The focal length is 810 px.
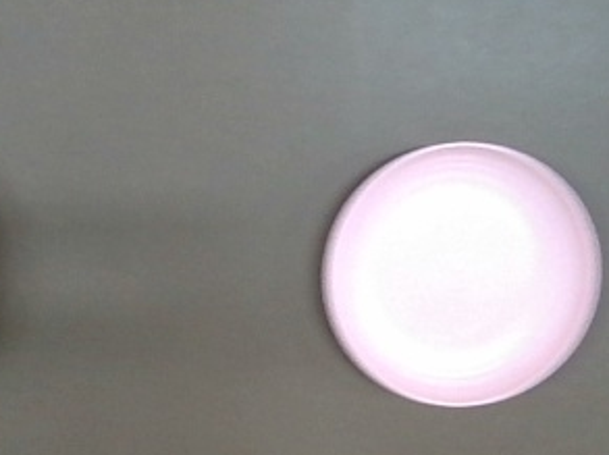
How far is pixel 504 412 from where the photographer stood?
0.631m

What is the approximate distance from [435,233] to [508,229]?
0.054 meters

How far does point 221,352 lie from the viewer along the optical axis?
0.619 meters

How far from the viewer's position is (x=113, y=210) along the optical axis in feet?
1.970

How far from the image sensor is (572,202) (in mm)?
584

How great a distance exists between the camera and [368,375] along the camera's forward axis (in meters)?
0.622

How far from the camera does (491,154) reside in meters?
0.585

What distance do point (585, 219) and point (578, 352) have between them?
10.9 centimetres

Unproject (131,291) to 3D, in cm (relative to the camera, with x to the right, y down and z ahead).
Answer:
(-13.2, 4.9, 61.0)

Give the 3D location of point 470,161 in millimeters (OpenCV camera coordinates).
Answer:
(120, -48, 588)

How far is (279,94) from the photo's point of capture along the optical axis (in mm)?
590

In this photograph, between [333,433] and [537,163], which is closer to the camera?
[537,163]

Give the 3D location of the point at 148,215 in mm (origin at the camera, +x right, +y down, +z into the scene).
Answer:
(-117, -9, 601)

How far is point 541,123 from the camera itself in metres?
0.597

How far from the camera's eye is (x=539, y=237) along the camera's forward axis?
1.970ft

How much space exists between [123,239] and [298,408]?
0.612 feet

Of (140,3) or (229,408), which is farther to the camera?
(229,408)

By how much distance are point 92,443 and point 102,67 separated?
291 mm

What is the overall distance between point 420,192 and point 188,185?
172 millimetres

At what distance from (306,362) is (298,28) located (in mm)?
252
